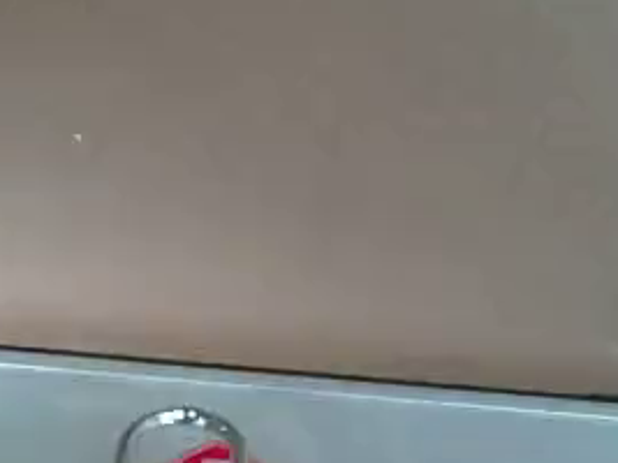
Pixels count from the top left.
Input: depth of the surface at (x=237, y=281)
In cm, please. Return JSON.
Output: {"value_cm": 22.4}
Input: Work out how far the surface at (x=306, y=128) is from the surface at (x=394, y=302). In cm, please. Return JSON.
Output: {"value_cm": 5.0}
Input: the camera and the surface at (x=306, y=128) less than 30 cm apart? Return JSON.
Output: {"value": true}
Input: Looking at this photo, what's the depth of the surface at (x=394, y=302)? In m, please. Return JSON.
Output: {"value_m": 0.227}
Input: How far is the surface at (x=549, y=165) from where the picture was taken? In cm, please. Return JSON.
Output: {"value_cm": 21.2}
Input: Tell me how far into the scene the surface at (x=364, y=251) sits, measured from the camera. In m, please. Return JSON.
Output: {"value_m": 0.221}
